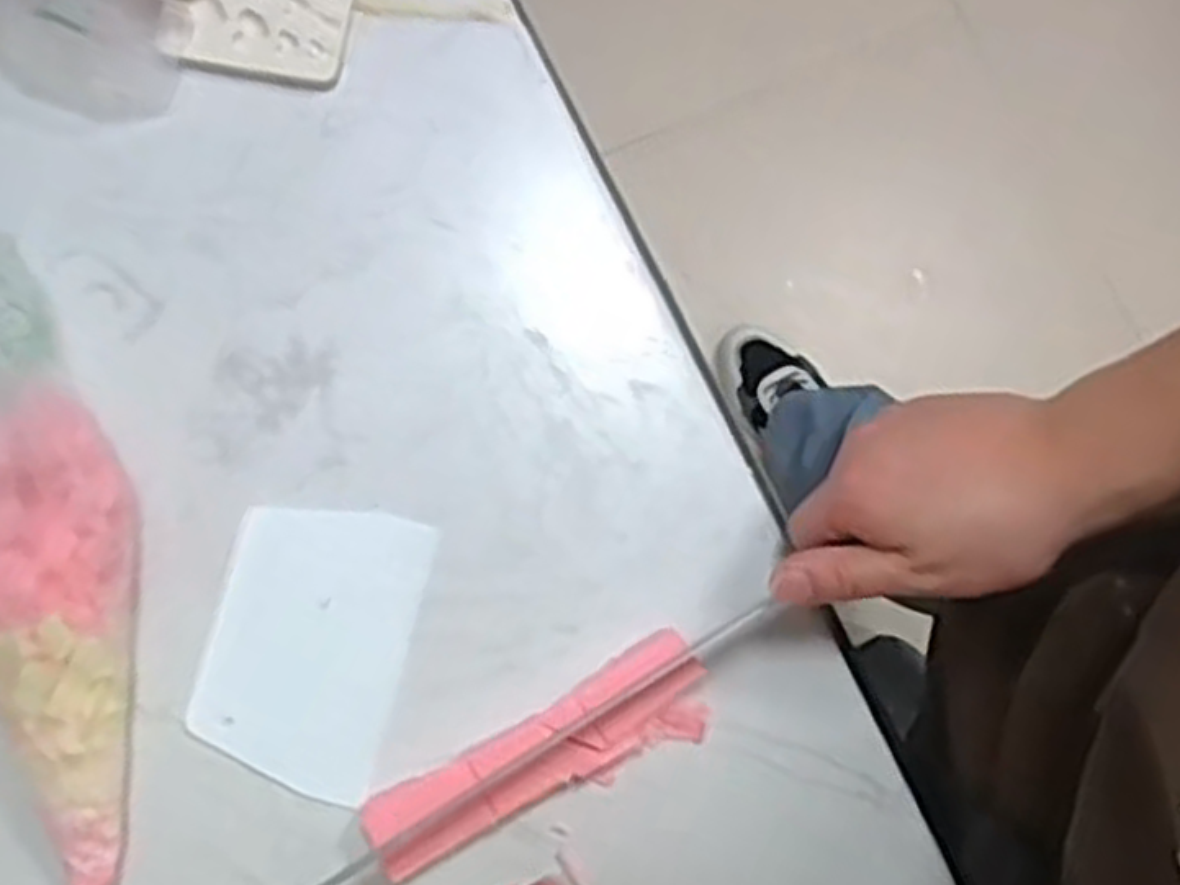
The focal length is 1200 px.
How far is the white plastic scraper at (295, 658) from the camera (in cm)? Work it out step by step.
Edges: (376, 512), (294, 794)
True span ≈ 14.2 cm
Span in the image = √((376 - 294)² + (794 - 512)²) = 294 px
Depth = focal length · true span / span in the image = 1200 · 14.2 / 294 = 58.0 cm
